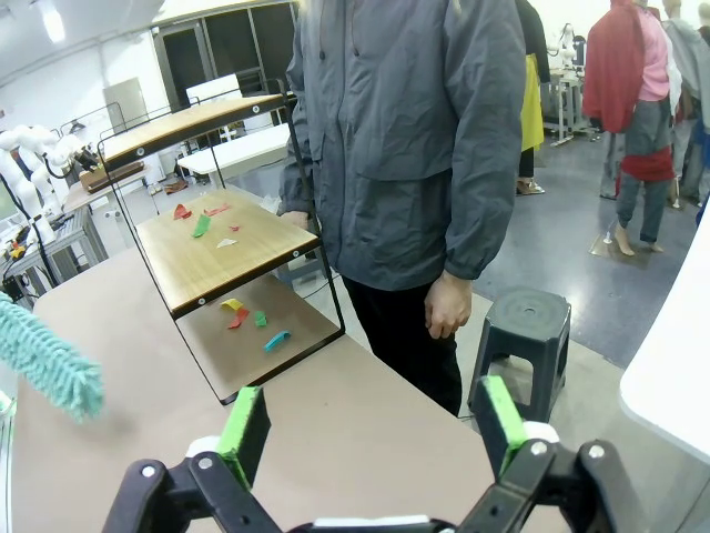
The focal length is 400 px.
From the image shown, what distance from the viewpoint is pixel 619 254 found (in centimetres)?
190.1

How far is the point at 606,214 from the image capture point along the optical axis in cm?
230.3

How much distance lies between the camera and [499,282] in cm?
197.3

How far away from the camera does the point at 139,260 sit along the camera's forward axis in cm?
98.1

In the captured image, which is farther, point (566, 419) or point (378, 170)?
point (566, 419)

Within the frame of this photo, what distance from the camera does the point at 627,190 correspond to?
1.753 m

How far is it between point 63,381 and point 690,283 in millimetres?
947

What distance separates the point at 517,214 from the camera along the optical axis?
255.8 cm

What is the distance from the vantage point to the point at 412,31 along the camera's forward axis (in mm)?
467

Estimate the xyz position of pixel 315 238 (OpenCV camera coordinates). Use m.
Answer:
(-0.050, -0.050, 0.503)

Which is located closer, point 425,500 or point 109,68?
point 425,500

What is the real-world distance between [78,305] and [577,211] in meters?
2.761

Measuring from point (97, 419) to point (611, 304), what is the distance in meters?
1.946

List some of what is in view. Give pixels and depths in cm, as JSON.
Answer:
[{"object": "person", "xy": [411, 154], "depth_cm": 55.6}, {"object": "grey stool", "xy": [521, 329], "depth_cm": 112.6}]

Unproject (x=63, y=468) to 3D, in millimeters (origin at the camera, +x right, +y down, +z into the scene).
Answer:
(-425, 277, 424)

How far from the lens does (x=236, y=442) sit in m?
0.108

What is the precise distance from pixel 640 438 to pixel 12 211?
11.693ft

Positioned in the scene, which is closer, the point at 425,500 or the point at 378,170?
the point at 425,500
